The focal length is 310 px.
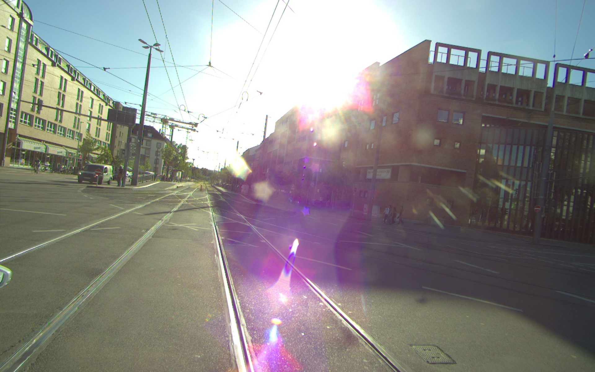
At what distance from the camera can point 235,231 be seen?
9.94 meters

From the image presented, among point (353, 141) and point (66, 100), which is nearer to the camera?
point (353, 141)

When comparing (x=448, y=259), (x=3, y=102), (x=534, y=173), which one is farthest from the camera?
(x=3, y=102)

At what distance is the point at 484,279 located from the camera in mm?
7690

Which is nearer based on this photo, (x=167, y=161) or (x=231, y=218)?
(x=231, y=218)

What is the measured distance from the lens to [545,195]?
27.6 metres

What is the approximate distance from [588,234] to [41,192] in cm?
4702

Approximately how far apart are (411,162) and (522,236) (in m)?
13.3

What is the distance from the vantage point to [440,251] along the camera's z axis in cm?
1170

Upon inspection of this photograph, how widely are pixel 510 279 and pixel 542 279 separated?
4.62 ft

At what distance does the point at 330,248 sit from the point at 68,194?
12.9m

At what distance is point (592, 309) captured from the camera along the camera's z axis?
20.2ft

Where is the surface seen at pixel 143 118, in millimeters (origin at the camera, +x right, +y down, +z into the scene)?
(-16246, -7621, 32022)

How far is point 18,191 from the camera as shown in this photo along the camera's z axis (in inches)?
519

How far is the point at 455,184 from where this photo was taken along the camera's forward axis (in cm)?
3688

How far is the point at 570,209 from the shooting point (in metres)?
33.0

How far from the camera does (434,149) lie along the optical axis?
114ft

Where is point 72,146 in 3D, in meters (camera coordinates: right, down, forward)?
(-46.04, -9.31, 62.27)

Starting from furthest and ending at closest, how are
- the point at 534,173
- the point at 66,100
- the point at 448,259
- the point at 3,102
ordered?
the point at 66,100, the point at 3,102, the point at 534,173, the point at 448,259

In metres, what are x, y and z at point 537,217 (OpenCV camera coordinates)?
(26.05, 2.38, 33.40)

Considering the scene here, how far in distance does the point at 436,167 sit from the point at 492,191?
6.69 meters

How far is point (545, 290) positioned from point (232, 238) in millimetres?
7951

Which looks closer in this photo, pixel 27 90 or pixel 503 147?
pixel 503 147
